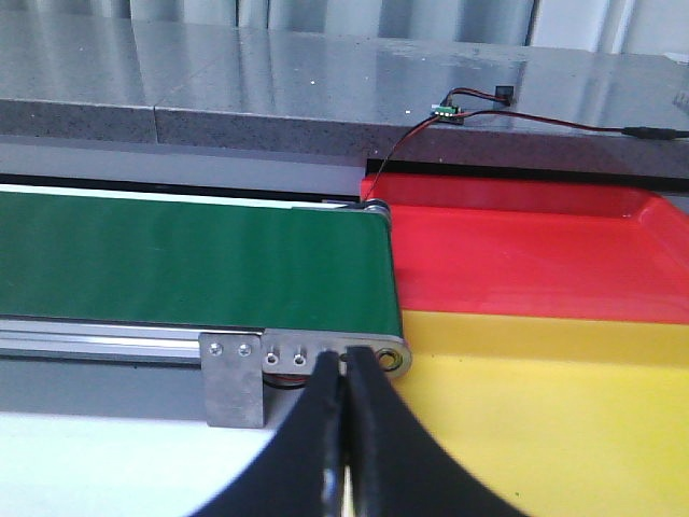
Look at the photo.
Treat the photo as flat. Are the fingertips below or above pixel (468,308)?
below
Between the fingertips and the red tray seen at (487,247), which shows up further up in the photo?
the red tray seen at (487,247)
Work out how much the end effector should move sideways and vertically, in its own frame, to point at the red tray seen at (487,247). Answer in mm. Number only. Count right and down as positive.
(137, 111)
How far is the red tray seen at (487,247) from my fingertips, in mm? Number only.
425
